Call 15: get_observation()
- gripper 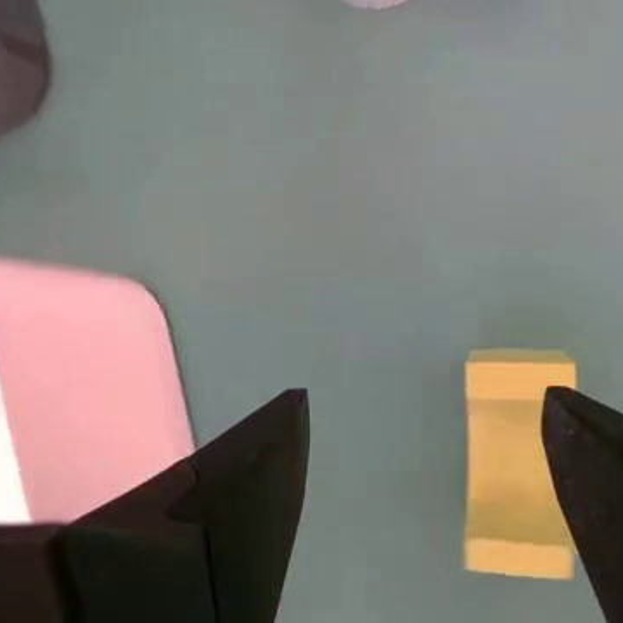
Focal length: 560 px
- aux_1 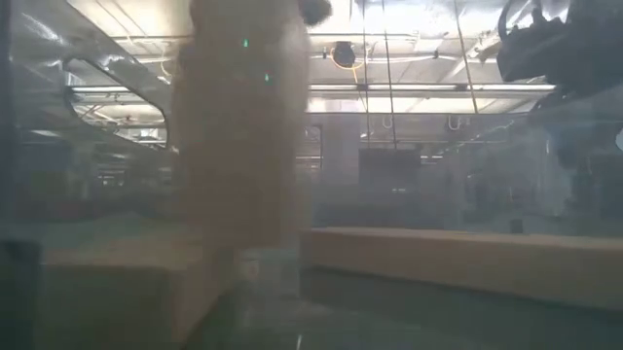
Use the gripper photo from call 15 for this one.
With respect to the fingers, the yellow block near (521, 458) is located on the right.
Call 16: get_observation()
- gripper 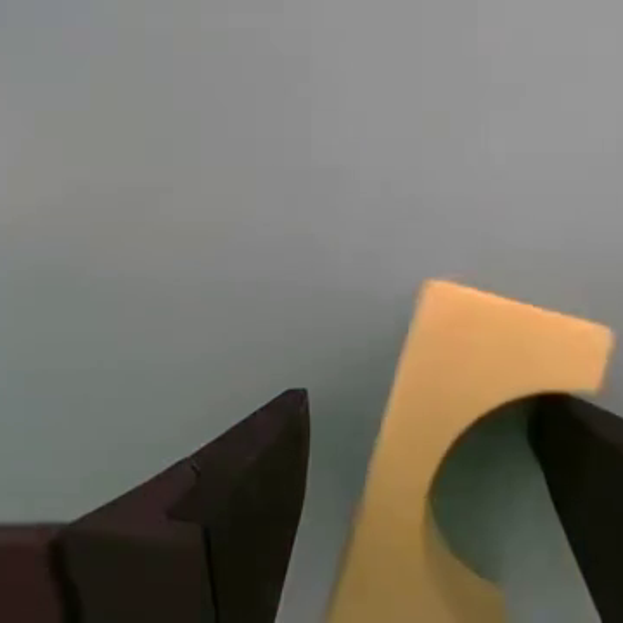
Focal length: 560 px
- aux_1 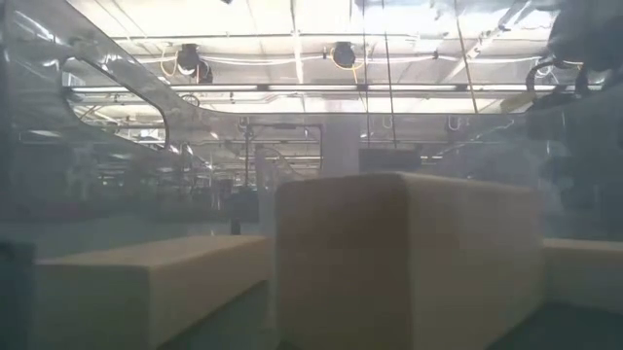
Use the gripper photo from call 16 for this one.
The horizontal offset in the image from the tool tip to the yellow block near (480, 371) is 0.5 cm to the right.
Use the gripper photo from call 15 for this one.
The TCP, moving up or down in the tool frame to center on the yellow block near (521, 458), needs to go 3.8 cm down.
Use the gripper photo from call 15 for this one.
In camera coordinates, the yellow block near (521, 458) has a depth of 15.9 cm.
